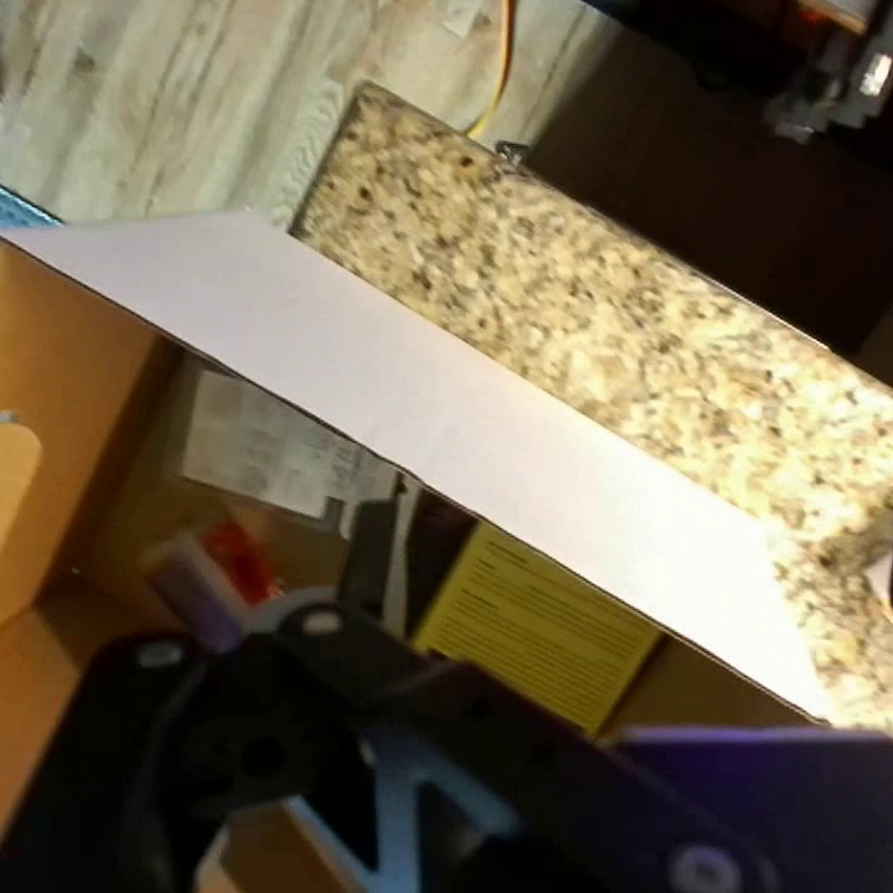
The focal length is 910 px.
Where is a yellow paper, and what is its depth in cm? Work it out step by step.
Pixel: (540, 619)
Opposite edges: (444, 581), (625, 689)
Size in pixels = sqrt((625 - 444)**2 + (689 - 581)**2) = 211 px
Real size ~ 14.0 cm
Depth = focal length * real size / size in pixels = 910 * 14.0 / 211 = 60.4 cm
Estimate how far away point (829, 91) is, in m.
0.524
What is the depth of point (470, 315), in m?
0.594
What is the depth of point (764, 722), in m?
0.403
